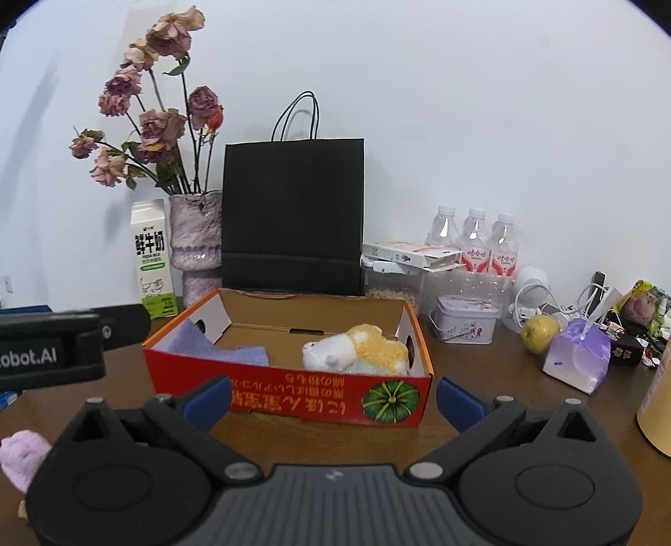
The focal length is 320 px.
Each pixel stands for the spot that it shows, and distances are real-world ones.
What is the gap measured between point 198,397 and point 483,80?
2.266 ft

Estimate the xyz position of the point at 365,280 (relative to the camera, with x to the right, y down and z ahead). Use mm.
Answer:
(52, 12, 540)

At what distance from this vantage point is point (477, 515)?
37mm

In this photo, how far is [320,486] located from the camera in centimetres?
4.8

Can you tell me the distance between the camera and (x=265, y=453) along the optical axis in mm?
264

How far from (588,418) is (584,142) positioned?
2.381 ft

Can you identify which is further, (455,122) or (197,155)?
(455,122)

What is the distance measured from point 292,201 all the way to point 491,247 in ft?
1.245

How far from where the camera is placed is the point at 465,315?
1.610 feet

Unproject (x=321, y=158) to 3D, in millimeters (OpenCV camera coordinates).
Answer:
(-22, -185, 485)

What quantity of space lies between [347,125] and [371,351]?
0.433 metres

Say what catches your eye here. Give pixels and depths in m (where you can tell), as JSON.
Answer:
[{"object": "yellow fruit", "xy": [540, 333], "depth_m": 0.434}, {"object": "black paper bag", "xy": [292, 218], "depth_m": 0.520}, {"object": "purple pouch", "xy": [578, 356], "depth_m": 0.351}, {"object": "tin", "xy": [464, 322], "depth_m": 0.493}, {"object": "purple cloth", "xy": [224, 355]}]

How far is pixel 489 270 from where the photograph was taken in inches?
21.71

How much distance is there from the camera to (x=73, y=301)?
2.613ft

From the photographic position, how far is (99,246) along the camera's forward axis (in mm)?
725

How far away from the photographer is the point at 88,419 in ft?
0.199

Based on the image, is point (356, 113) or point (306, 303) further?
point (356, 113)

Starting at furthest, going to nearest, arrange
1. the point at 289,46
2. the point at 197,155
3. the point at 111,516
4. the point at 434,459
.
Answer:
the point at 289,46 → the point at 197,155 → the point at 434,459 → the point at 111,516
